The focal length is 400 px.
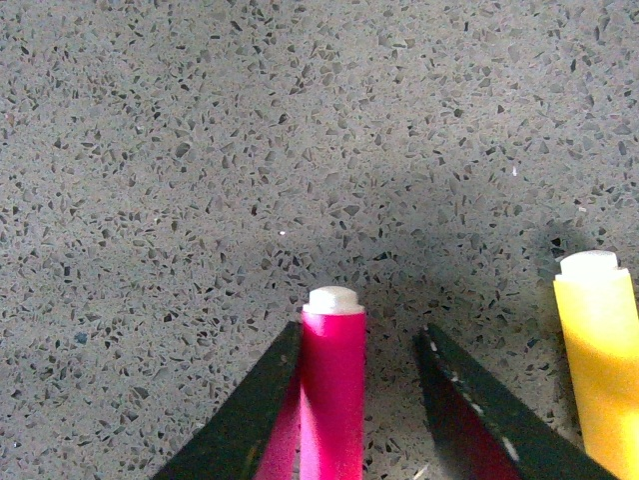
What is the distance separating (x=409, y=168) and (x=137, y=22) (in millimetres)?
95

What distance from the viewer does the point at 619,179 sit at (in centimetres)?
9.9

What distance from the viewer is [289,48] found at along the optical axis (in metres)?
0.114

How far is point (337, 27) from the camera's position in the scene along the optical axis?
11.2 cm

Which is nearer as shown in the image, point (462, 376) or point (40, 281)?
point (462, 376)

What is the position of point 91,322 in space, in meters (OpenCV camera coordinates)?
(-0.066, 0.023, 0.115)

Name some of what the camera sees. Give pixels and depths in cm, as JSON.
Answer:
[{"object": "table", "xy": [249, 150], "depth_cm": 11.3}, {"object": "pink pen", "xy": [333, 400], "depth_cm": 8.6}, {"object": "yellow marker", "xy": [604, 371], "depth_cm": 8.7}]

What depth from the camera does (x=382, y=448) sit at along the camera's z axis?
0.332 feet

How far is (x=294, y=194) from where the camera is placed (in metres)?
0.110

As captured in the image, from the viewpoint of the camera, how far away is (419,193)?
10.5 cm

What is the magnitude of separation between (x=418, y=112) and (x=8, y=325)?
5.31 inches

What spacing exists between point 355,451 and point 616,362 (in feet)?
0.197

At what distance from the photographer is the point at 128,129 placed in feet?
0.388

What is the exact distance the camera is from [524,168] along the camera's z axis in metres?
0.102

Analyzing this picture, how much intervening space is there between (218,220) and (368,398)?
0.063 m

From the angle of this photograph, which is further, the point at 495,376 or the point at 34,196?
the point at 34,196

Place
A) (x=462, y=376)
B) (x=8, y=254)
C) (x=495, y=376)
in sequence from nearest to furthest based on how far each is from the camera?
(x=462, y=376), (x=495, y=376), (x=8, y=254)

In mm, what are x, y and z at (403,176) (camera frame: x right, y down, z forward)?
(22, -18, 106)
